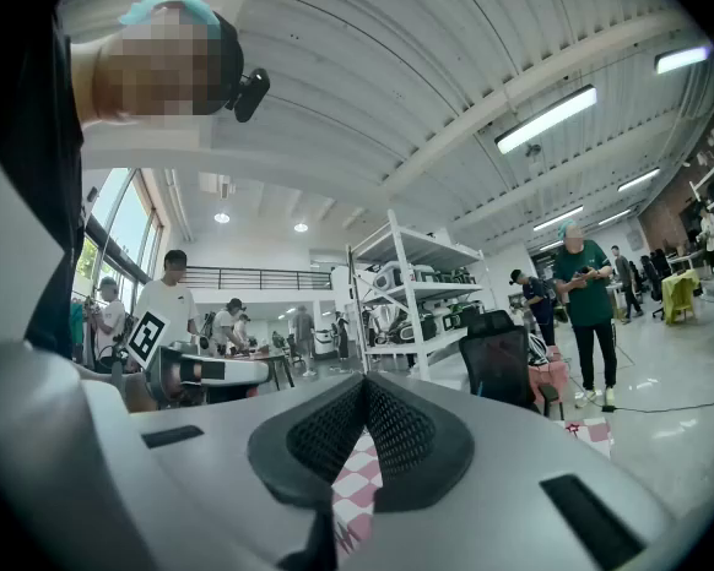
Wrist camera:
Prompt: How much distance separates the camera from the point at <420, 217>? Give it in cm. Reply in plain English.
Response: Estimated at 277 cm.

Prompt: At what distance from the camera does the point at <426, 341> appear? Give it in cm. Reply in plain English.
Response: About 134 cm from the camera.

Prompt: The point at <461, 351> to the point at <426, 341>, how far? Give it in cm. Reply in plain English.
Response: 30 cm

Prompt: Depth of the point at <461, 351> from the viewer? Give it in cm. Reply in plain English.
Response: It's about 128 cm away.

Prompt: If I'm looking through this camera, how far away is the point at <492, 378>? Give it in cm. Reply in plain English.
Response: The depth is 107 cm.

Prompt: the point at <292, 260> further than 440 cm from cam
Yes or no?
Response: Yes

